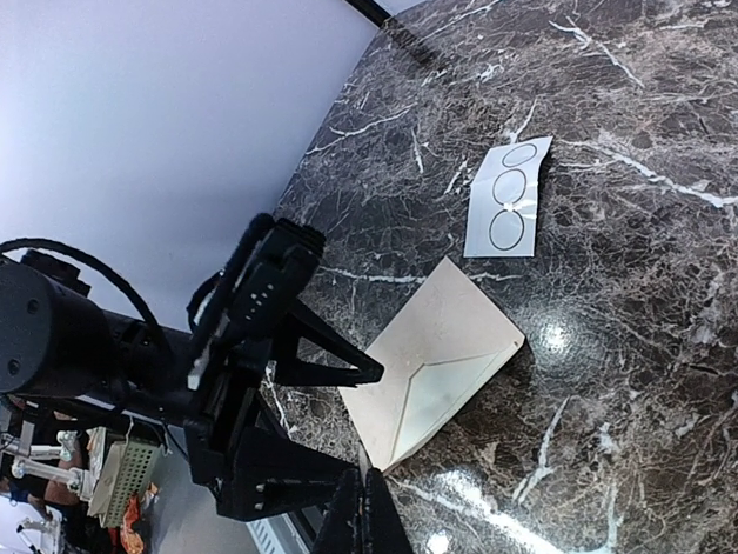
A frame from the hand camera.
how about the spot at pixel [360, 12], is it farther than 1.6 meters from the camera no
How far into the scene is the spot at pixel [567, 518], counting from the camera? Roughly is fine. 0.18 meters
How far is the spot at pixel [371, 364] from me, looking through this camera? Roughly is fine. 0.26 meters
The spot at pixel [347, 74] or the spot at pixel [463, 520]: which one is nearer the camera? the spot at pixel [463, 520]
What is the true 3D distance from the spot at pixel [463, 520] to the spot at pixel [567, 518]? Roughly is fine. 0.07 meters
